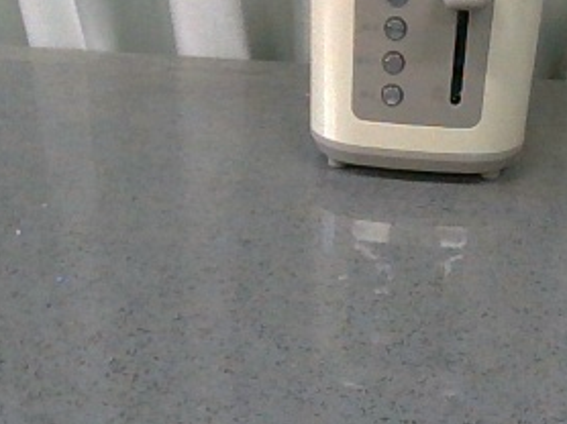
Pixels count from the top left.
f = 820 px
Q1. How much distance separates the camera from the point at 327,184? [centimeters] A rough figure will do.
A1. 58cm

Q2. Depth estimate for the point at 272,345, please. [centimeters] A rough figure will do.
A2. 40cm

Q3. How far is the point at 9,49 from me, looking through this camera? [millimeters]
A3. 927mm

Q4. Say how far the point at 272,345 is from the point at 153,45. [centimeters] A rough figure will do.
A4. 58cm

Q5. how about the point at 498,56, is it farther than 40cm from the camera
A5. Yep

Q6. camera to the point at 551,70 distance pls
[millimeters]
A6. 817mm

